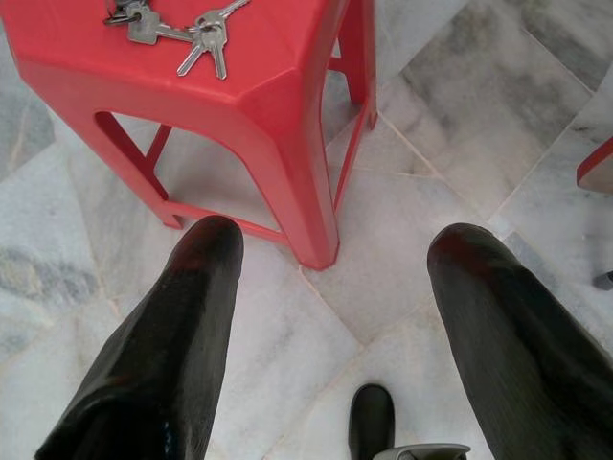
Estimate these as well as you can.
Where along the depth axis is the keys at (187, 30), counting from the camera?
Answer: approx. 27.8 centimeters
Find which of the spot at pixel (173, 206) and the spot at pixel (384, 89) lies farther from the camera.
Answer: the spot at pixel (384, 89)
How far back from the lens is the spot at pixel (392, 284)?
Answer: approx. 65.8 centimeters
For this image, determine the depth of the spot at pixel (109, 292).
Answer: approx. 69.9 centimeters
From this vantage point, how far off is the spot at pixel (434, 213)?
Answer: approx. 68.4 centimeters
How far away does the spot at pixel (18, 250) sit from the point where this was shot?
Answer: approx. 73.6 centimeters
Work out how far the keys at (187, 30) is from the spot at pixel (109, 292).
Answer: approx. 56.2 centimeters
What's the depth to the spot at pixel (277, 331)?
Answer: approx. 65.3 centimeters
